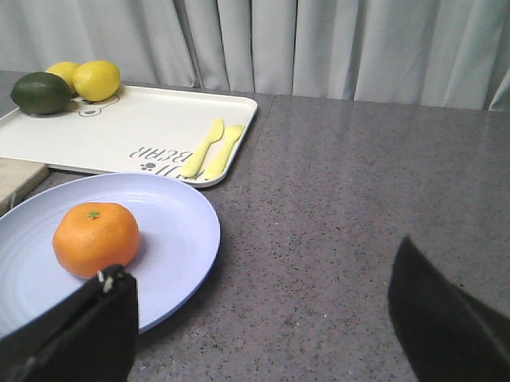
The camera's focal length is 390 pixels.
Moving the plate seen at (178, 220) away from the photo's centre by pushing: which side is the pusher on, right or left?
Right
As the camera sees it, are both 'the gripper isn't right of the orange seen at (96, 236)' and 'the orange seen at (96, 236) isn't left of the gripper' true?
No
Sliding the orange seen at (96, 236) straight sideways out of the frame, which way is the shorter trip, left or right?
Left
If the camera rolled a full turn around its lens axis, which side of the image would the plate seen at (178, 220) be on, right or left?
Left
